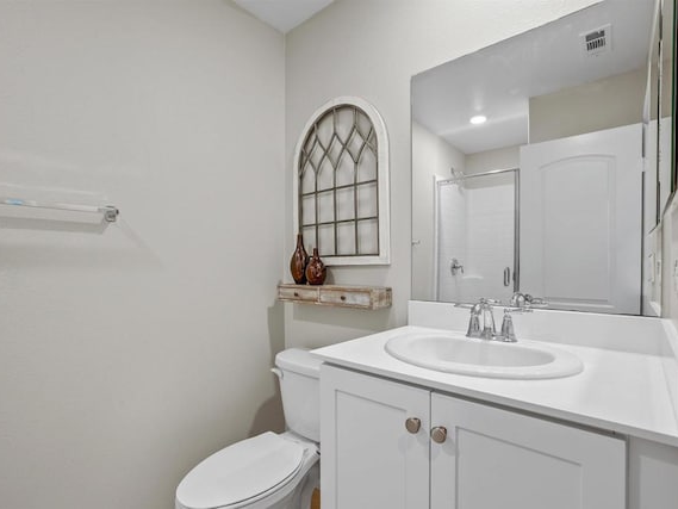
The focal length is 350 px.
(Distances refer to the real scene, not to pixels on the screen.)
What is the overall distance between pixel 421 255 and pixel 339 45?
1.09 m

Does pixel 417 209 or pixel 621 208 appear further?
pixel 417 209

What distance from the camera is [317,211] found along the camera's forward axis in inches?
70.4

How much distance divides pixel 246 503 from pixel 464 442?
0.74 metres

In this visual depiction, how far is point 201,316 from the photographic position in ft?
5.15

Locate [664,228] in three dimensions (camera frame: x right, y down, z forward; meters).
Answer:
(0.77, -0.06, 0.81)

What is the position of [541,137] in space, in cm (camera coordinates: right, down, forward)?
(67, -38, 114)

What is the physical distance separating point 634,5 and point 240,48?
5.09 feet

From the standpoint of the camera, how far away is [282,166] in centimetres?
193

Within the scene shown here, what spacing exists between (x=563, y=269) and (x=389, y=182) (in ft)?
2.41

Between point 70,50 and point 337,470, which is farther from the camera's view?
point 70,50

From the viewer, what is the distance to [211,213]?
1.61 metres

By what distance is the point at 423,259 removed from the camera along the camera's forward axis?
1422 millimetres

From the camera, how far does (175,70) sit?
59.0 inches

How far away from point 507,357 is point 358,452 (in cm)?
52

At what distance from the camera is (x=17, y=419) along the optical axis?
1.12 metres

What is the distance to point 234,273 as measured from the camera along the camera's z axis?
1693 mm

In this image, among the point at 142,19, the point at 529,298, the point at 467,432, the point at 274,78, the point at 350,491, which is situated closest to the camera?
the point at 467,432

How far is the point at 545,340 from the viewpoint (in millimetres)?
1113

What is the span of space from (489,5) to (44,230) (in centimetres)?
168

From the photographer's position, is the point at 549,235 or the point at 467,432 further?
the point at 549,235

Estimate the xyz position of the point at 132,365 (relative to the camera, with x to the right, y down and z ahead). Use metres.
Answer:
(-0.77, 0.42, 1.36)

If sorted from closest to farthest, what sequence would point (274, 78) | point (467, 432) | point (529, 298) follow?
point (467, 432), point (529, 298), point (274, 78)
